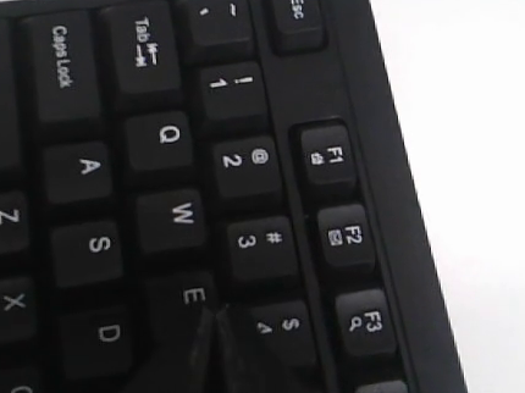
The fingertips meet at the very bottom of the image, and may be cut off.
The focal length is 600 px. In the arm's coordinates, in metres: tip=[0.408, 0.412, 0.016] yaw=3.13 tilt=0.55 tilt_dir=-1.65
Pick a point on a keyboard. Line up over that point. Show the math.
Keyboard: pixel (53, 176)
Going straight down, the gripper lands at: (210, 379)
Error right in the picture ≈ -0.036 m
Error up in the picture ≈ 0.044 m
Picture right, in the arm's axes = (cos(yaw), sin(yaw)) = (cos(3.13), sin(3.13)) = (-1.000, 0.012)
Picture up, in the arm's axes = (-sin(yaw), cos(yaw)) = (-0.012, -1.000)
Move = error right * picture right + error up * picture up = -0.036 * (-1.000, 0.012) + 0.044 * (-0.012, -1.000) = (0.035, -0.044) m
Target = tip + move = (0.408, 0.412) + (0.035, -0.044) = (0.443, 0.368) m
Distance to move = sqrt(0.035^2 + (-0.044)^2) = 0.056 m
Lined up to begin with (within 0.02 m)? 0.056 >= 0.02, so no
